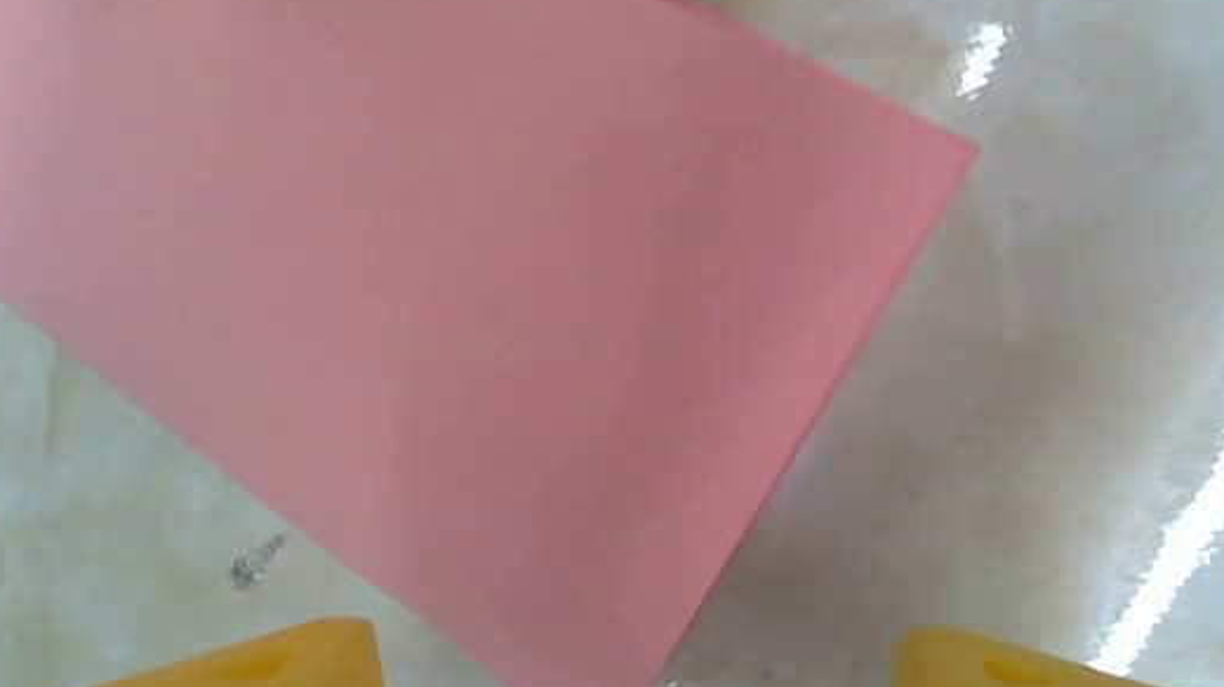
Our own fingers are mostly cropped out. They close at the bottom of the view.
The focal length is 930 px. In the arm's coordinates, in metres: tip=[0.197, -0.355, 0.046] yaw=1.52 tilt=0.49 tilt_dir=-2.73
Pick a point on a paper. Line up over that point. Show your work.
Paper: at (495, 252)
Spot straight below the gripper: (694, 573)
Error right in the picture ≈ -0.017 m
Error up in the picture ≈ 0.042 m
Picture right, in the arm's axes = (cos(yaw), sin(yaw)) = (cos(1.52), sin(1.52)) = (0.051, 0.999)
Picture up, in the arm's axes = (-sin(yaw), cos(yaw)) = (-0.999, 0.051)
Move = error right × picture right + error up × picture up = -0.017 × (0.051, 0.999) + 0.042 × (-0.999, 0.051) = (-0.043, -0.015) m
Goal = tip + move = (0.197, -0.355) + (-0.043, -0.015) = (0.154, -0.370) m
Distance to move = √((-0.043)² + (-0.015)²) = 0.046 m
Already lined up (within 0.02 m)? 0.046 ≥ 0.02, so no
